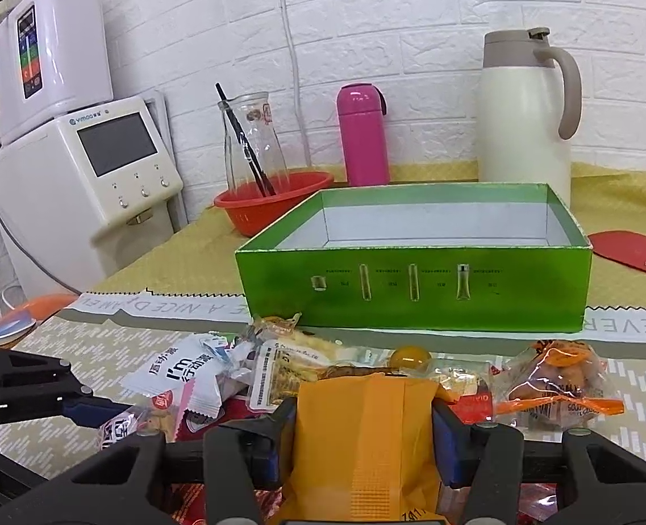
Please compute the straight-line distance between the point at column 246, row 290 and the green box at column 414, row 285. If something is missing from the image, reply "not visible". 0.146 meters
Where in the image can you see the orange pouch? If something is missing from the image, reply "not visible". column 363, row 438
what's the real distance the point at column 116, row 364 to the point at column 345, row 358 0.220 meters
